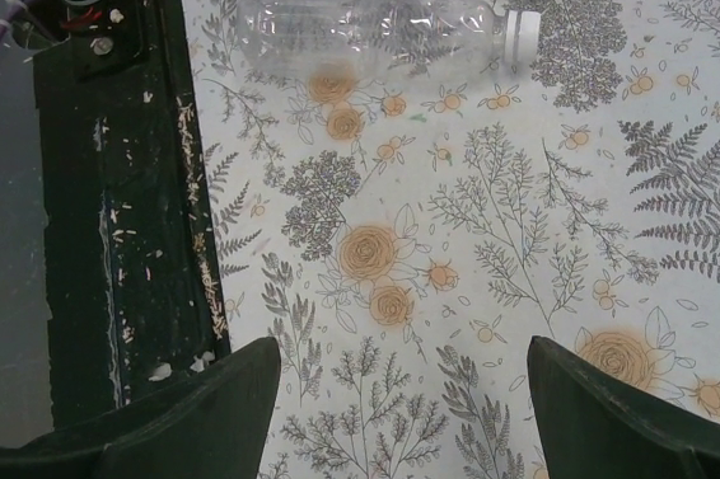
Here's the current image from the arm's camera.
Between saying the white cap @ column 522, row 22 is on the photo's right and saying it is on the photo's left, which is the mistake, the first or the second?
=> the second
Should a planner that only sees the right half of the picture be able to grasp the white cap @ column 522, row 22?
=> yes
